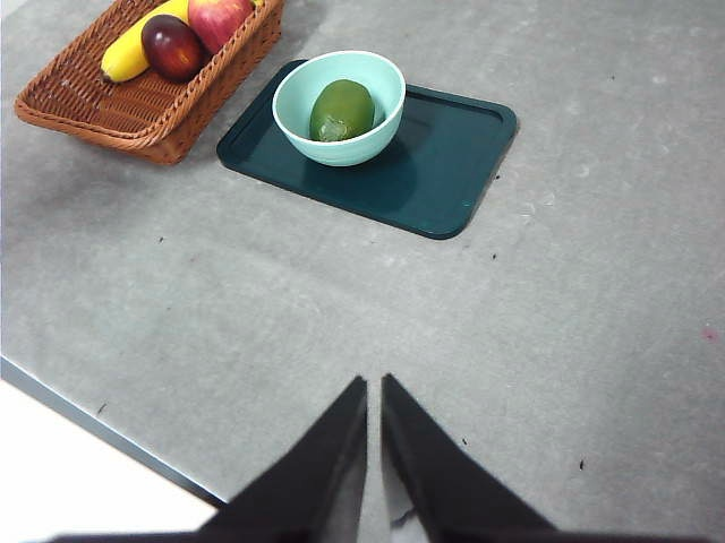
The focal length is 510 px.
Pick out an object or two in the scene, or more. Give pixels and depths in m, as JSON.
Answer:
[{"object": "dark green avocado", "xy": [341, 110], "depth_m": 0.461}, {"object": "dark tray", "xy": [442, 170], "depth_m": 0.473}, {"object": "red-orange fruit", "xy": [218, 18], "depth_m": 0.538}, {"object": "banana", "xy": [135, 43], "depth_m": 0.558}, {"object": "dark red-purple fruit", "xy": [173, 46], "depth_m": 0.533}]

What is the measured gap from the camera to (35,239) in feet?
1.629

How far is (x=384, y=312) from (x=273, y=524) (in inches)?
13.45

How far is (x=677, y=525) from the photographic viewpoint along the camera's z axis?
1.008ft

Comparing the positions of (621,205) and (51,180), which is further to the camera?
(51,180)

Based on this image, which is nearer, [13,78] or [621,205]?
[621,205]

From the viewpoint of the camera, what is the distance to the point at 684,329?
14.56 inches

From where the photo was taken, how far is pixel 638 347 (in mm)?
367

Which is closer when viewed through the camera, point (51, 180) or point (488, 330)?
point (488, 330)

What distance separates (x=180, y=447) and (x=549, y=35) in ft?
1.774

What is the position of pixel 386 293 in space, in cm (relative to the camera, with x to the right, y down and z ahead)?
(1.2, 1.9, 41.6)

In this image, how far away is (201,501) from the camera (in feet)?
1.153

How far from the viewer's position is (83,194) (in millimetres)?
521

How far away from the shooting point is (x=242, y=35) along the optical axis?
52.5cm

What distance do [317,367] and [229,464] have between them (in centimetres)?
9.1

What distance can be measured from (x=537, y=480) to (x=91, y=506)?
30.6 cm

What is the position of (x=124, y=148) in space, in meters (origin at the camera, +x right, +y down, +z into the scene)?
(-0.224, -0.110, 0.465)

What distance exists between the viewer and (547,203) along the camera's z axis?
44.3cm
